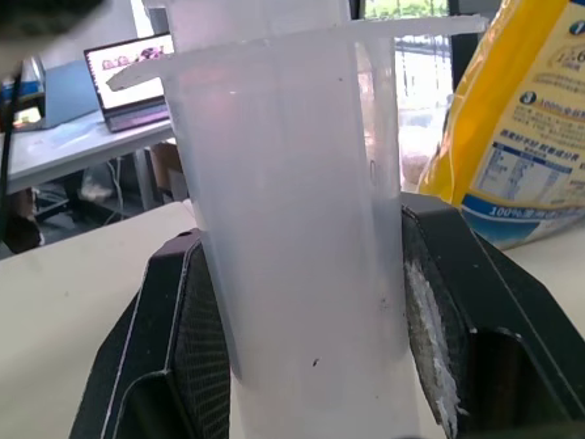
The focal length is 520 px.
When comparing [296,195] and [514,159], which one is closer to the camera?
[296,195]

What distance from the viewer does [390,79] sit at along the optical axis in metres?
0.079

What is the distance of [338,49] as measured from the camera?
7.1cm

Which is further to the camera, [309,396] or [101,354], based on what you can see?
[309,396]

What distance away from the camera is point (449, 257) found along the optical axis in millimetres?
71

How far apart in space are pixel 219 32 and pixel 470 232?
4.6cm

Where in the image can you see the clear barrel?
(289,220)

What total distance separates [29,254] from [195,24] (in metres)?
0.520

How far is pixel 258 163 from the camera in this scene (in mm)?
76

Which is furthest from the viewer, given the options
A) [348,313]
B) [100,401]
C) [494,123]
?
[494,123]

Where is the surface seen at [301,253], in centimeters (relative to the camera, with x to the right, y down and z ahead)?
(0.1, 0.5, 7.9)

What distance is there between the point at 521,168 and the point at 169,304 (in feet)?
1.062

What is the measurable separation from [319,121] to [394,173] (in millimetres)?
17

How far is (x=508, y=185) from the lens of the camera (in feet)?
1.160

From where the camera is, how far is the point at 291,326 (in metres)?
0.084

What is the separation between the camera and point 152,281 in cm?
7.7

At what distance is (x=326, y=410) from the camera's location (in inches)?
3.57

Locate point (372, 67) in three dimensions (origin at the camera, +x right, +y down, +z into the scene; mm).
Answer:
(11, -22, 75)
